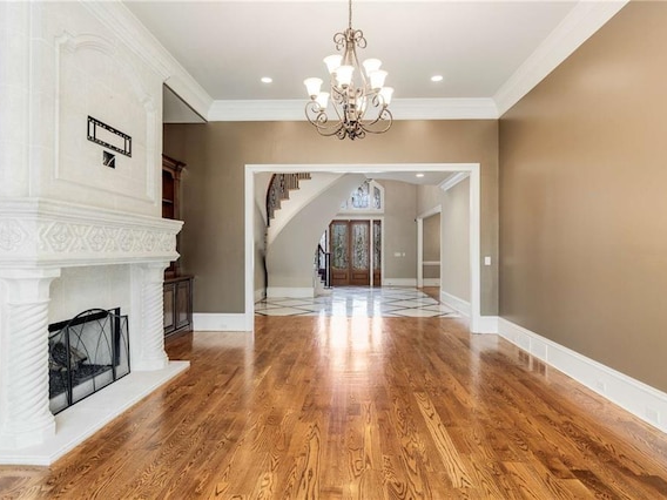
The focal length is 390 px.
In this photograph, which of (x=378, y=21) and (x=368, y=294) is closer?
(x=378, y=21)

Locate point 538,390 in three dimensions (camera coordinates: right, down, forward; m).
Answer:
(1.73, 1.18, 3.26)

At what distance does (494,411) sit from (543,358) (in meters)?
1.63

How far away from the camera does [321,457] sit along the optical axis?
2.22m

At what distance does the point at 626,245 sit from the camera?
2.85 m

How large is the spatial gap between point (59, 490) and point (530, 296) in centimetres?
445

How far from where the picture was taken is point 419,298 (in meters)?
9.71

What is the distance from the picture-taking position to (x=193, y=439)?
2.45 m

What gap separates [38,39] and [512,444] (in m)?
3.85

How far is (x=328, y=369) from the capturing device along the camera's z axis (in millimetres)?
3852

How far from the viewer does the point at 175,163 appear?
5.44m

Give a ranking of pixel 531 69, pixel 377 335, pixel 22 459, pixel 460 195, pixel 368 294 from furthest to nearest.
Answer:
pixel 368 294
pixel 460 195
pixel 377 335
pixel 531 69
pixel 22 459

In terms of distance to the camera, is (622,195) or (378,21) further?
(378,21)

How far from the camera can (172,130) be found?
5.71m

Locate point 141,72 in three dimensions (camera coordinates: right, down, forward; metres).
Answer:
(-1.83, -1.70, 3.76)

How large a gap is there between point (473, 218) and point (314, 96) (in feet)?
10.9

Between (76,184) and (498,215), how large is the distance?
4927 millimetres

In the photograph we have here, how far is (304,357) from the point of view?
4.29 metres

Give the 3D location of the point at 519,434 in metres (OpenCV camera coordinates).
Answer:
(1.19, 1.18, 2.47)

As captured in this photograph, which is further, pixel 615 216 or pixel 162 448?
pixel 615 216

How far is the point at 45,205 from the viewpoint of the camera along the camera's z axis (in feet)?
7.45

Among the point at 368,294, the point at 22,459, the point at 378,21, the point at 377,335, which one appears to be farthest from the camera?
the point at 368,294

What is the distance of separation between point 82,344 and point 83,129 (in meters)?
1.70
